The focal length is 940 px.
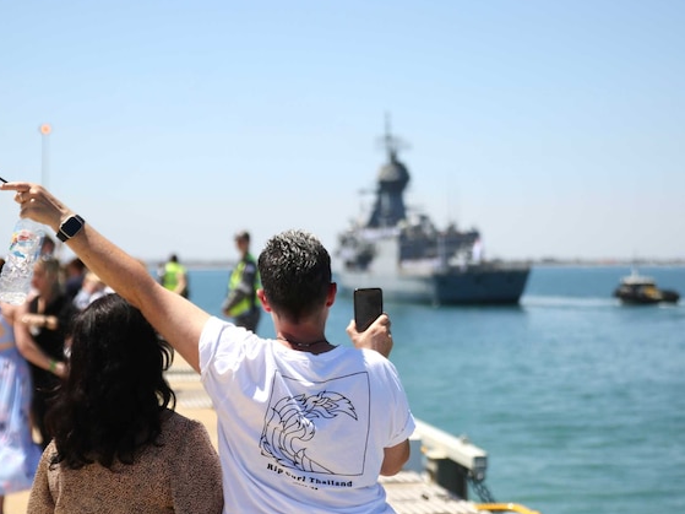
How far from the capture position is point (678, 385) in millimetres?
36476

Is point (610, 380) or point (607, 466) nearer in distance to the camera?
point (607, 466)

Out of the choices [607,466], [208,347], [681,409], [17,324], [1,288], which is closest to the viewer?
[208,347]

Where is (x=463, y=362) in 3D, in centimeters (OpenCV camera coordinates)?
(590, 512, 4595)

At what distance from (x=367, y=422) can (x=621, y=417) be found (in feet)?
93.5

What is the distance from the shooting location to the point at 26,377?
677 cm

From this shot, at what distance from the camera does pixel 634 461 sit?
73.9 ft

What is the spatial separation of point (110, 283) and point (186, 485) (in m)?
0.67

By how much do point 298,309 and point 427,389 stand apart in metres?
33.7

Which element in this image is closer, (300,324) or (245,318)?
(300,324)

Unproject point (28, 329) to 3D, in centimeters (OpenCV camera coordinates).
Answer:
(-223, 51, 675)

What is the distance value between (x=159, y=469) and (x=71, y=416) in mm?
319

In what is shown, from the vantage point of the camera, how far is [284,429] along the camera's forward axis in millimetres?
2595

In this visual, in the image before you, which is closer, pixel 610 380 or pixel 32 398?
pixel 32 398

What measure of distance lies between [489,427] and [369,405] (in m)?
25.5

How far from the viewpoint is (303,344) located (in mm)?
2719

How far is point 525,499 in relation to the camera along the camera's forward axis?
17.8 meters

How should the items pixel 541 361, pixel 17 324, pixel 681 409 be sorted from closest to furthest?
pixel 17 324 → pixel 681 409 → pixel 541 361

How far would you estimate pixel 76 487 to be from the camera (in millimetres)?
2973

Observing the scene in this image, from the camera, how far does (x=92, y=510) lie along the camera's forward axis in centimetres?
294

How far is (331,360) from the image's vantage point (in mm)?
2645

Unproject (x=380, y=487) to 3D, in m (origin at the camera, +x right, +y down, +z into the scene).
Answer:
(0.11, 0.69, 2.85)

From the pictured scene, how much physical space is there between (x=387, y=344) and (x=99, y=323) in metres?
0.90
